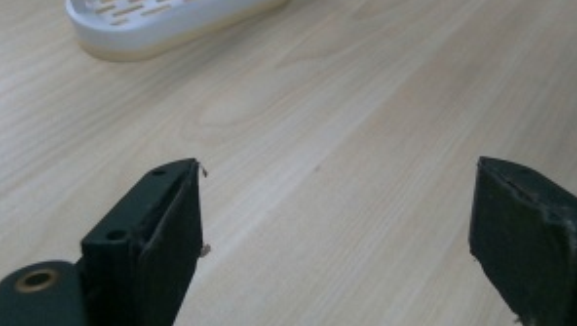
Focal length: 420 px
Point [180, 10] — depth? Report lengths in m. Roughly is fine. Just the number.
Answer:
0.27
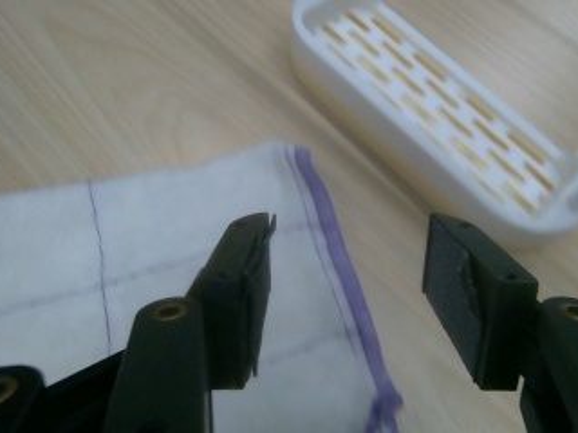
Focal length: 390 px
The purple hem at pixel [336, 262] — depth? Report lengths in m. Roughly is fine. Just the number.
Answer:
0.16
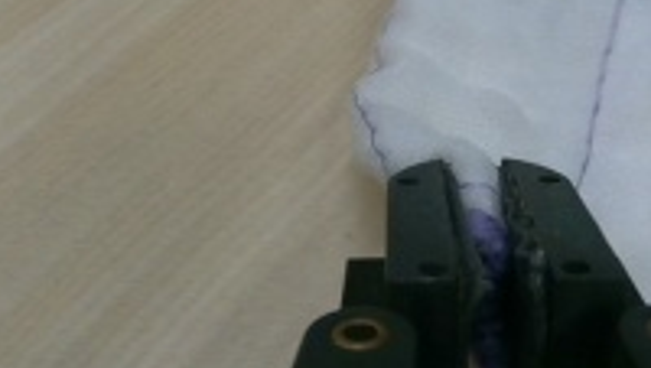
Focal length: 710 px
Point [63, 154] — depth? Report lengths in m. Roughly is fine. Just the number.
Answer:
0.14
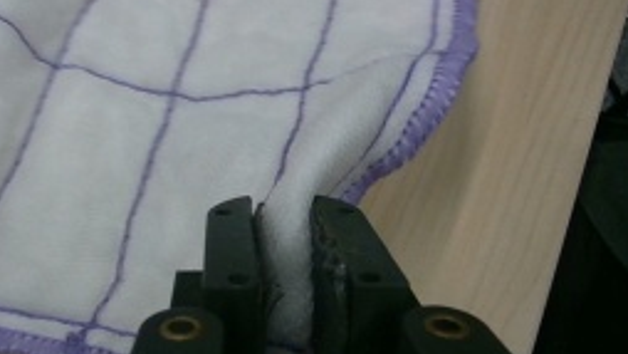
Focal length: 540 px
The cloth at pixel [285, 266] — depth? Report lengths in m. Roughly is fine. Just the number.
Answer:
0.10
